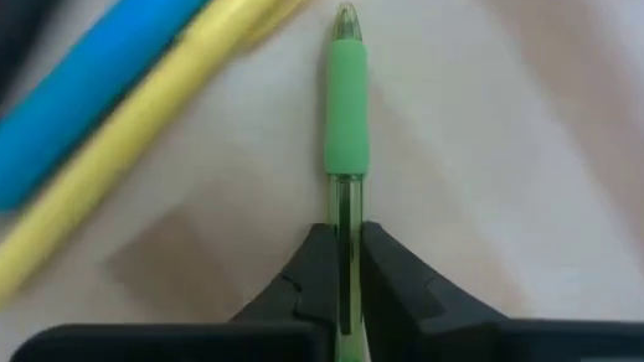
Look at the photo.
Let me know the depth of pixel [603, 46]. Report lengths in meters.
0.14 m.
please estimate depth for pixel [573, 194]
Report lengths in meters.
0.14 m.
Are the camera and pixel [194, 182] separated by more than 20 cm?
Nope.
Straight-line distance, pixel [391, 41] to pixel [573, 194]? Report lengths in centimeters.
8 cm.
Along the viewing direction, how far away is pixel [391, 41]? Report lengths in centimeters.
11 cm.
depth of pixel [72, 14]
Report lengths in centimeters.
9 cm.
